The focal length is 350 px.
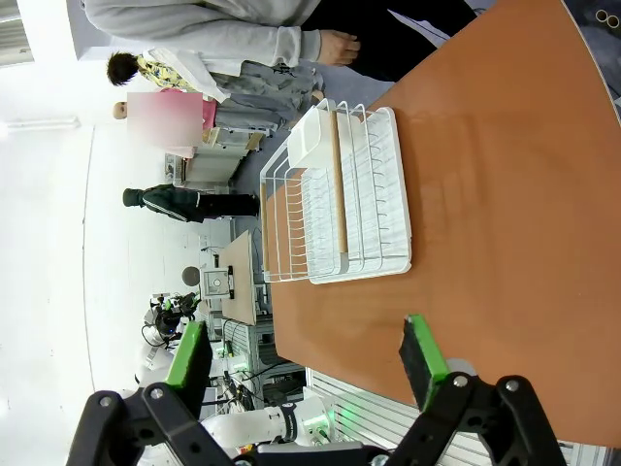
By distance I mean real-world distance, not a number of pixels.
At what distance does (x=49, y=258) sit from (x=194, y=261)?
1.620 meters

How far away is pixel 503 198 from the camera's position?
1.424 feet

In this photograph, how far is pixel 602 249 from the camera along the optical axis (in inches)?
11.53

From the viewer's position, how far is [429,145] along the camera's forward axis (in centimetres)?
57.8

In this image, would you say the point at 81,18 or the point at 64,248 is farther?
the point at 64,248

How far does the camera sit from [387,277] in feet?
2.328

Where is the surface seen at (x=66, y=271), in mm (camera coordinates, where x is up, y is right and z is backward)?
(-323, -2512, -2987)

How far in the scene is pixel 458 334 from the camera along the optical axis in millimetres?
517

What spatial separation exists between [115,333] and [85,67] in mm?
2643

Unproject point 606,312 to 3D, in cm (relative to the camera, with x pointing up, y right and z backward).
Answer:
(-8.0, 32.7, -28.3)

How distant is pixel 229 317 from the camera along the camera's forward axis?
223.7 centimetres

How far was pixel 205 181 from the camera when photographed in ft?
13.767

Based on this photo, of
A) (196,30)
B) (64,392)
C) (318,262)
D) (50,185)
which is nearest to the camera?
(196,30)

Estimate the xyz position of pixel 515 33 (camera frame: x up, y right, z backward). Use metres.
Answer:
(0.289, 0.286, -0.371)

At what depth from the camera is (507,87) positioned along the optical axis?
1.327 feet

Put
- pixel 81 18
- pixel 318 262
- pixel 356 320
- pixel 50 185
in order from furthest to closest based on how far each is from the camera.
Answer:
pixel 50 185, pixel 81 18, pixel 318 262, pixel 356 320

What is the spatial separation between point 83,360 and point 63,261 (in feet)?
3.395

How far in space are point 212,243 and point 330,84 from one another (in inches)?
82.17

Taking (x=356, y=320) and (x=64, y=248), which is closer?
(x=356, y=320)

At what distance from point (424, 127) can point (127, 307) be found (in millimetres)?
3446

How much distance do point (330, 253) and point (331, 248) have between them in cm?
1.9

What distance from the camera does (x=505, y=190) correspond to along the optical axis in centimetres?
43.0

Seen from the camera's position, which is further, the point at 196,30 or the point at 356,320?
the point at 356,320
